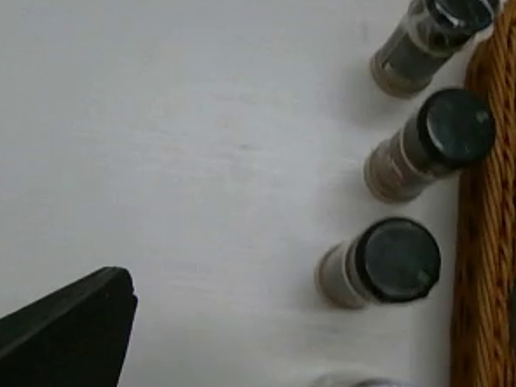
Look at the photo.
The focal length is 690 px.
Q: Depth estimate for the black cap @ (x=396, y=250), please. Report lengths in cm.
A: ~31.1 centimeters
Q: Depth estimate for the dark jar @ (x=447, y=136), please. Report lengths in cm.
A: ~32.7 centimeters
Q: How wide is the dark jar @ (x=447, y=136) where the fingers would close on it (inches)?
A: ~1.4 inches
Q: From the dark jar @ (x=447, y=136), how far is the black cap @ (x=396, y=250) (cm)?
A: ~6.1 centimeters
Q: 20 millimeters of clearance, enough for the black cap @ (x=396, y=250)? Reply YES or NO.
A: NO
